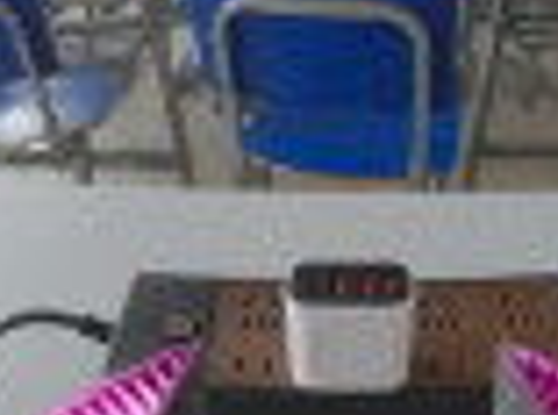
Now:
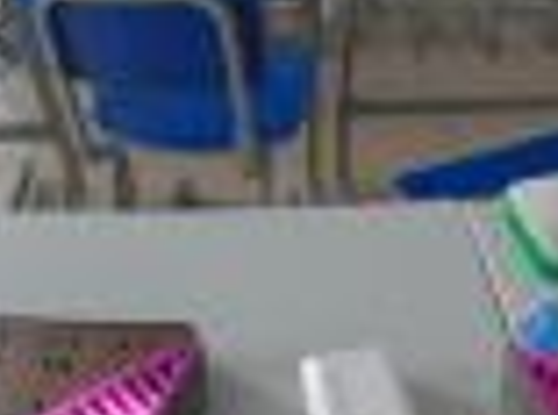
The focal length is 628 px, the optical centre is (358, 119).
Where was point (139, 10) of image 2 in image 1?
[328, 27]
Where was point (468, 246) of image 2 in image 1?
out of view
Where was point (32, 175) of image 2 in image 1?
hidden
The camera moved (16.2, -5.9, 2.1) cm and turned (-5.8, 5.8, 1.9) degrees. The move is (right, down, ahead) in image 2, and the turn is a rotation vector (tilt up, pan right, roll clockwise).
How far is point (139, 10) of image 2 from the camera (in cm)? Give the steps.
Same point in image 1: (328, 27)
Lens distortion: too large to triangulate
Estimated depth ≈ 79.0 cm
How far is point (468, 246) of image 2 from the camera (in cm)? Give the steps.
Same point in image 1: out of view, so can't triangulate
Estimated depth ≈ 40.4 cm
